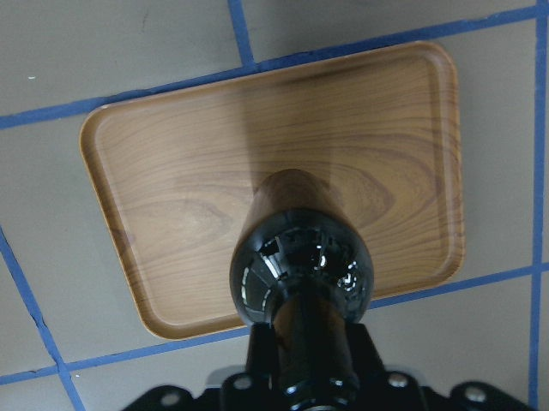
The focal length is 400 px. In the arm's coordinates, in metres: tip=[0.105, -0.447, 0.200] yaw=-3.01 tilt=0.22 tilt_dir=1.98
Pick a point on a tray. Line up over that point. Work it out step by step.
Tray: pixel (177, 160)
Where the gripper would land: (276, 201)
Gap right in the picture ~ -0.084 m
Gap up in the picture ~ 0.039 m
Picture right, in the arm's axes = (cos(yaw), sin(yaw)) = (cos(-3.01), sin(-3.01)) = (-0.991, -0.131)
Picture up, in the arm's axes = (-sin(yaw), cos(yaw)) = (0.131, -0.991)
Move = gap right * picture right + gap up * picture up = -0.084 * (-0.991, -0.131) + 0.039 * (0.131, -0.991) = (0.088, -0.028) m
Target = tip + move = (0.105, -0.447) + (0.088, -0.028) = (0.193, -0.475) m
Length of the move = sqrt(0.088**2 + (-0.028)**2) = 0.092 m
Lined up before moving (within 0.02 m)? 0.092 >= 0.02, so no
